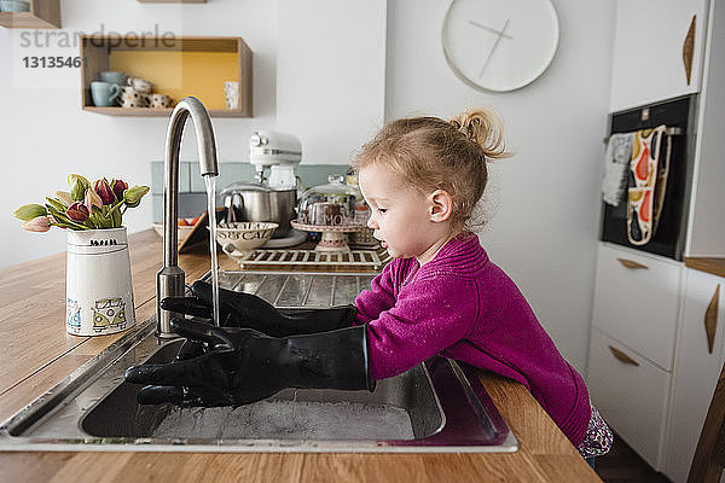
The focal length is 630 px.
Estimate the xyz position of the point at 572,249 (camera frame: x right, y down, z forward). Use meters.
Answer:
(0.95, 0.04, 2.84)

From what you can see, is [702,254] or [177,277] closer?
[177,277]

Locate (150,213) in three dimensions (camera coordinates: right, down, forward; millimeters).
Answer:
(-969, -130, 2863)

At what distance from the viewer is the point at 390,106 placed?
2.73 m

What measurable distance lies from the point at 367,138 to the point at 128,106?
973 millimetres

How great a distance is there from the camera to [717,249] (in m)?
2.08

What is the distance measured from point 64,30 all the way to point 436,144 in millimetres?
2394

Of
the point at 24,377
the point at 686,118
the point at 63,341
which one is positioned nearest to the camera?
the point at 24,377

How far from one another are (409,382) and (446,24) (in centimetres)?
206

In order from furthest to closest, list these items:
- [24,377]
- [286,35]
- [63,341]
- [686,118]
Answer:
[286,35] → [686,118] → [63,341] → [24,377]

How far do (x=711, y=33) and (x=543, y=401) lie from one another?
1.66 m

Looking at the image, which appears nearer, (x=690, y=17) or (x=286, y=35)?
(x=690, y=17)

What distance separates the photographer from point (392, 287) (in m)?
1.08

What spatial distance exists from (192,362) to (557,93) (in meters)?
2.42

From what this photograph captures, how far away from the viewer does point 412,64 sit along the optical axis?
2.72m

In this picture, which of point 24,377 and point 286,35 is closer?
point 24,377

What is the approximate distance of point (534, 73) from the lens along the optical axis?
8.88 feet

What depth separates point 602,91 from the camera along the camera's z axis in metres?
2.76

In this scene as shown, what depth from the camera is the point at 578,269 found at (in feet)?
9.37

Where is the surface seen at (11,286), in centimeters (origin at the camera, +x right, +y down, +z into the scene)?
(-76, 10, 135)

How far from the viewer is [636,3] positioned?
2.52 metres

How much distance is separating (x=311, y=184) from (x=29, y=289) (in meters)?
1.50

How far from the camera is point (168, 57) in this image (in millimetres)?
2688
